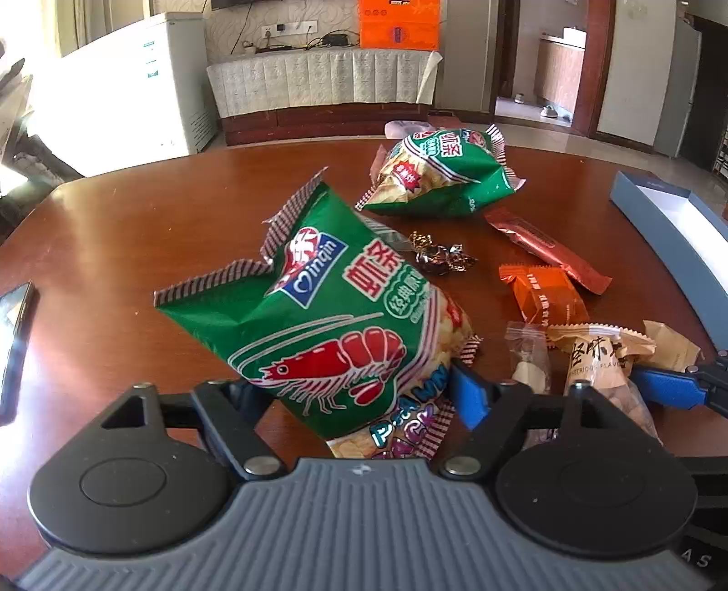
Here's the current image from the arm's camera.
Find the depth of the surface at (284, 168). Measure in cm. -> 38.0 cm
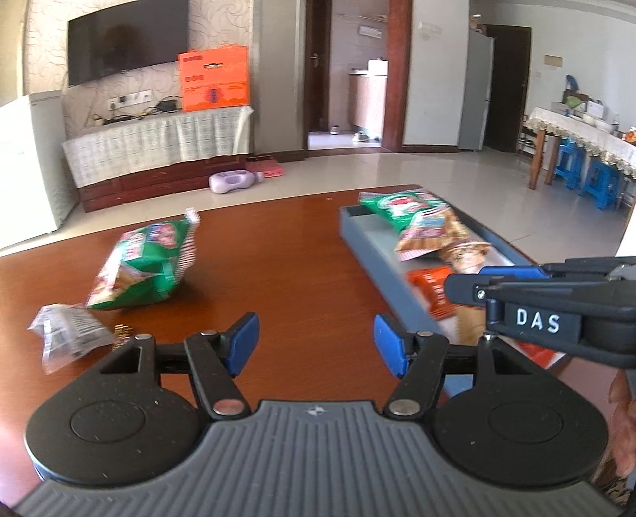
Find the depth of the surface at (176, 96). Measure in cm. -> 176.8 cm
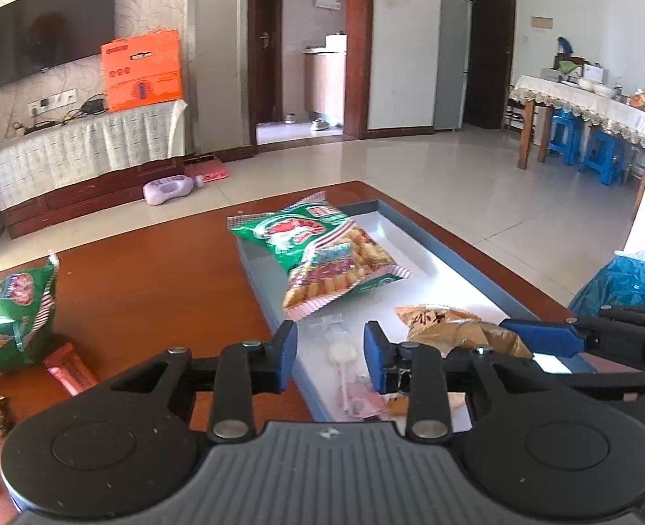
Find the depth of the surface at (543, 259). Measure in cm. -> 119.2 cm
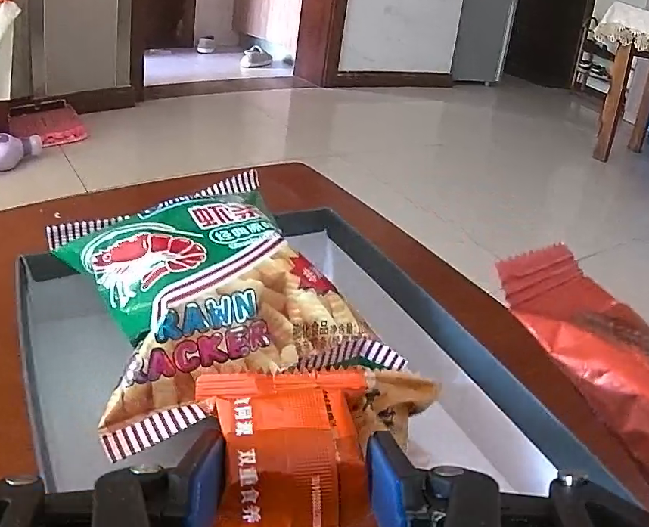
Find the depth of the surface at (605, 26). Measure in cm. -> 212.0 cm
